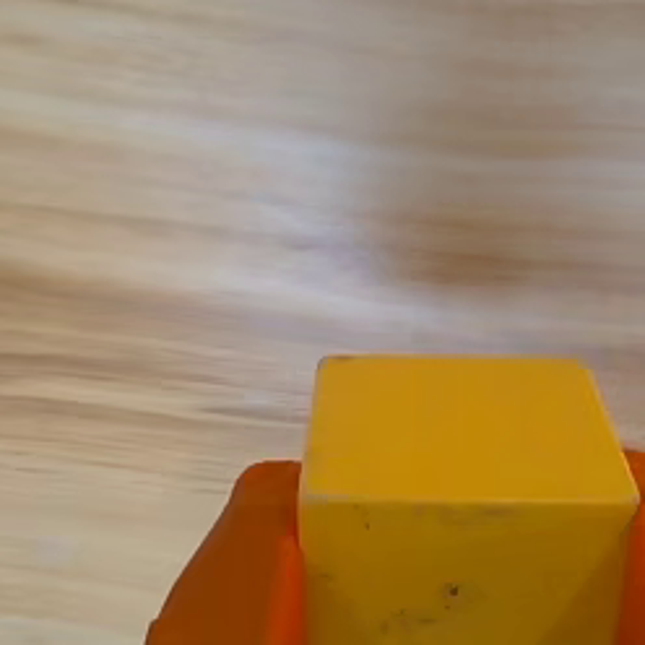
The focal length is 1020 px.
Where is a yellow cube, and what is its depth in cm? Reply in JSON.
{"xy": [466, 482], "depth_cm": 12.4}
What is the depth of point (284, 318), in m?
0.228
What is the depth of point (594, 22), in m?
0.199
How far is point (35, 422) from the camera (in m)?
0.242
